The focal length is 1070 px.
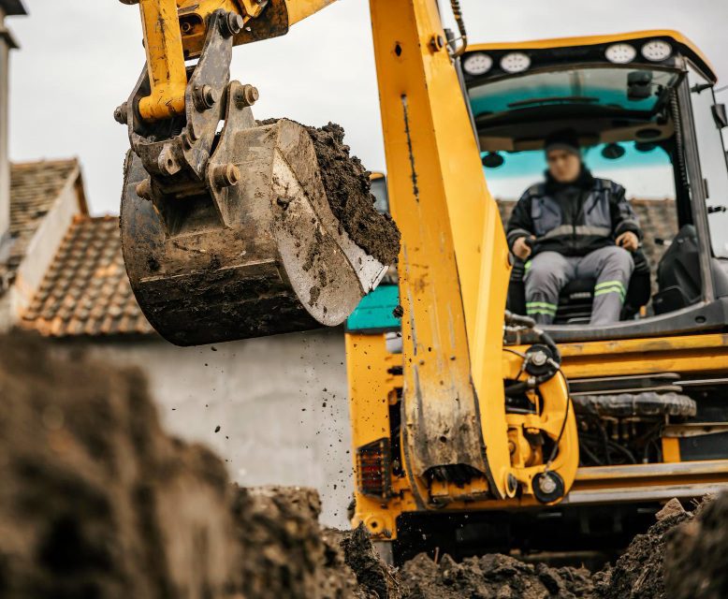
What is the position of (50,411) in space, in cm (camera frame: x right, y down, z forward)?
(-40, 14, 136)

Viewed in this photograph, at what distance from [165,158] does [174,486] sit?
1766mm

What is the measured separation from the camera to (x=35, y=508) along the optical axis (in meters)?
1.23

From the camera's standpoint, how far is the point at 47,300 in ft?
44.1

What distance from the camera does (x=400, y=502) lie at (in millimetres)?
5062

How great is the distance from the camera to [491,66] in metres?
5.97

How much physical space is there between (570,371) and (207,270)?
2496 millimetres

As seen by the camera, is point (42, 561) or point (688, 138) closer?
point (42, 561)

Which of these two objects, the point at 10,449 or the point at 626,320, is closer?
the point at 10,449

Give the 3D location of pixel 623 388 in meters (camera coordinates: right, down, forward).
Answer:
(1.22, 0.42, 5.02)

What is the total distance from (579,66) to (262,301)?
336 cm

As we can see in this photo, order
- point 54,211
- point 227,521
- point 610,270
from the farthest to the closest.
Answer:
point 54,211
point 610,270
point 227,521

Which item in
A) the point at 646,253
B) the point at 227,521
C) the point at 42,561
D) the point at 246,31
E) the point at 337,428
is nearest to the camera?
the point at 42,561

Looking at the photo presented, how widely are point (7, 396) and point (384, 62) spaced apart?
3214 millimetres

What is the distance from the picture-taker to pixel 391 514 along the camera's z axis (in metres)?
5.06

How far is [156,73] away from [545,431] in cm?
251

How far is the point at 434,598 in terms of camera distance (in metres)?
4.13

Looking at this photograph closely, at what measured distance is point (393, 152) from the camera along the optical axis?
4359 mm

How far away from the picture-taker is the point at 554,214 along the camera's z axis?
19.9 feet

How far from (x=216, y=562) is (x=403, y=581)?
9.92 feet

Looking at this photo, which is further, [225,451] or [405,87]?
[225,451]

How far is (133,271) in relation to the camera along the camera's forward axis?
3.27 m

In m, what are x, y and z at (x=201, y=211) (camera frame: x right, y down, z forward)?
(-0.49, -0.26, 3.21)
